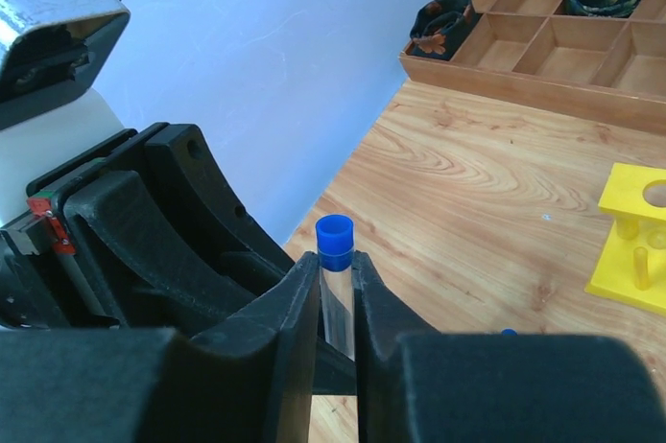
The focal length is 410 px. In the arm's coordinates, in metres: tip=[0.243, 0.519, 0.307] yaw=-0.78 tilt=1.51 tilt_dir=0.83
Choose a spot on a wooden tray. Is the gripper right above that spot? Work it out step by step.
Wooden tray: at (632, 73)
Where the gripper would land: (336, 264)
Offset right in the image ≈ 0.187 m
Offset up in the image ≈ 0.295 m
Image right, in the arm's axes = (cos(yaw), sin(yaw)) = (cos(-0.78), sin(-0.78)) = (0.711, -0.703)
Image up, in the arm's axes = (-sin(yaw), cos(yaw)) = (0.703, 0.711)
Move = offset right · image right + offset up · image up = 0.187 · (0.711, -0.703) + 0.295 · (0.703, 0.711) = (0.340, 0.078) m
Goal = tip + move = (0.243, 0.519) + (0.340, 0.078) = (0.583, 0.597) m
Distance to move = √(0.340² + 0.078²) = 0.349 m
Lined up (within 0.02 m)? 0.349 ≥ 0.02, so no
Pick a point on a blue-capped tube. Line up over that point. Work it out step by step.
Blue-capped tube: at (335, 224)
Where the gripper would land: (336, 264)
Offset right in the image ≈ 0.009 m
Offset up in the image ≈ 0.005 m
Image right, in the arm's axes = (cos(yaw), sin(yaw)) = (cos(-0.78), sin(-0.78)) = (0.711, -0.703)
Image up, in the arm's axes = (-sin(yaw), cos(yaw)) = (0.703, 0.711)
Move = offset right · image right + offset up · image up = 0.009 · (0.711, -0.703) + 0.005 · (0.703, 0.711) = (0.010, -0.003) m
Goal = tip + move = (0.243, 0.519) + (0.010, -0.003) = (0.253, 0.516) m
Distance to move = √(0.010² + (-0.003)²) = 0.010 m
Lined up before moving (within 0.02 m)? 0.010 < 0.02, so yes
